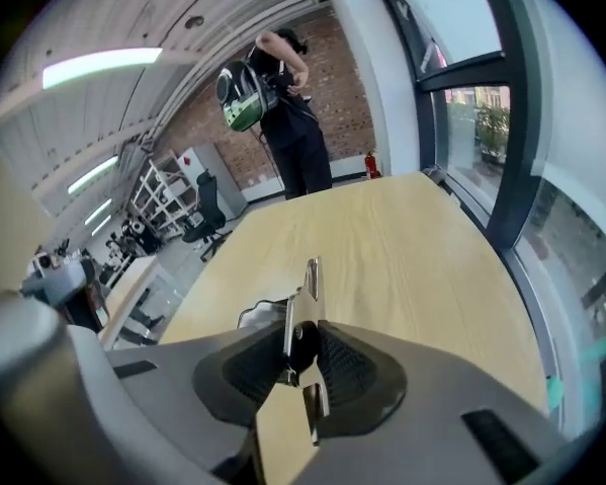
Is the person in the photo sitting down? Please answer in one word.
No
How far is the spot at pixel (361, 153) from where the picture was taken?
It's 2.03 m away.
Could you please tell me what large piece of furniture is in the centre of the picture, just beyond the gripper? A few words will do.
A light wooden table
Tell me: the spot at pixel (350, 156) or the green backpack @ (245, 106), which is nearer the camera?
The green backpack @ (245, 106) is in front.
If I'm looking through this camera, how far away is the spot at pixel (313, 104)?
I'd say 1.71 m.
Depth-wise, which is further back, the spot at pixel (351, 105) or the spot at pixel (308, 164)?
Probably the spot at pixel (351, 105).
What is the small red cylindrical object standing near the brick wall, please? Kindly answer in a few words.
A fire extinguisher
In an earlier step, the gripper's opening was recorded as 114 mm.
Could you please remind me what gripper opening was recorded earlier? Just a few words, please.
114 mm
